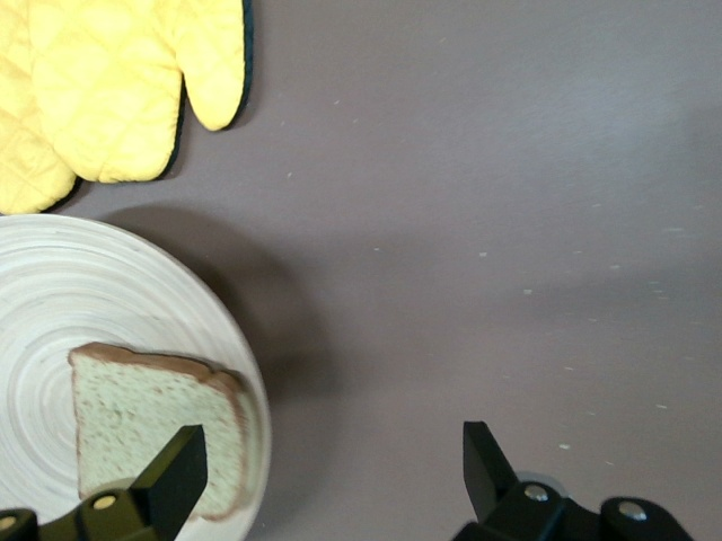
Report the horizontal and vertical correction that brings the gripper in line with the plate located at (81, 281). Roughly is fine. Tell me briefly. 0.19 metres left and 0.04 metres up should do it.
How far must the fingertips go to be at the bread located at (133, 399)? Roughly is fine. Tell me briefly. My estimate: 0.18 metres.
the depth at the plate located at (81, 281)? Roughly is fine. Tell me briefly. Depth: 0.30 metres.
